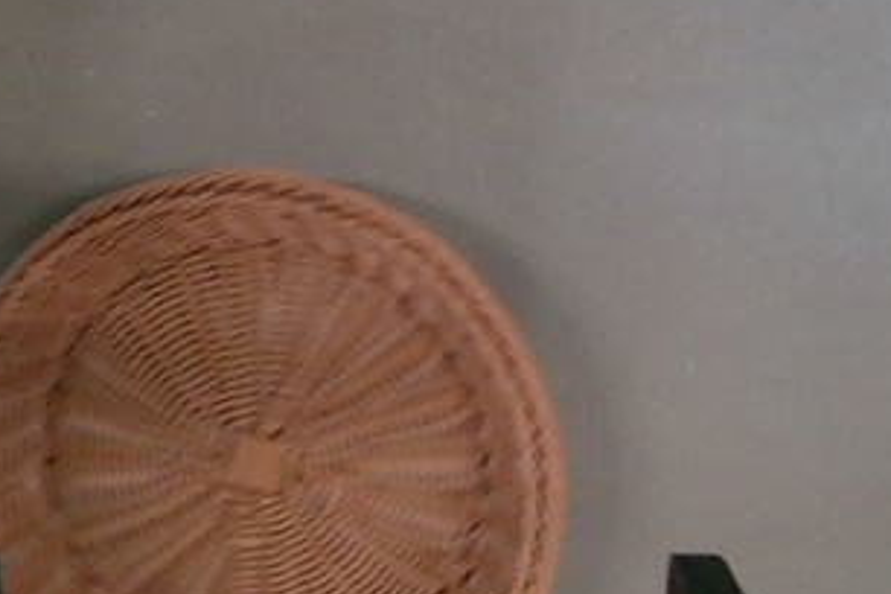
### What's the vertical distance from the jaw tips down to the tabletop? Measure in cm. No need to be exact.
39

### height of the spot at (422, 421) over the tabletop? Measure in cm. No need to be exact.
2

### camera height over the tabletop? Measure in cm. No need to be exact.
55

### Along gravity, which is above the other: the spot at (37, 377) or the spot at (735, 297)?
spot at (37, 377)

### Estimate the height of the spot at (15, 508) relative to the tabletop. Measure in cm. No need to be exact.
3

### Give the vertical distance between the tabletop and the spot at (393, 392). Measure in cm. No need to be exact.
2

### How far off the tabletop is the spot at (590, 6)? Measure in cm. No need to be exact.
0

